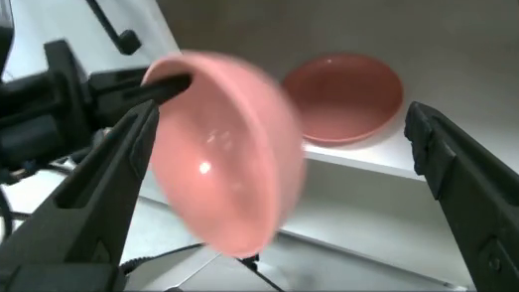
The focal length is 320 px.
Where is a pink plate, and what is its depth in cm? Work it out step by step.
Location: (343, 88)
Opposite edges: (301, 114), (397, 75)
Size in the image = √((397 - 301)² + (114 - 75)²) = 104 px
True size ≈ 12.9 cm
Distance = focal length × true size / size in the image = 320 × 12.9 / 104 = 39.7 cm
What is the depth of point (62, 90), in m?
0.22
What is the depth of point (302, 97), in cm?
42.6
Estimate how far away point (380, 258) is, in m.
0.56
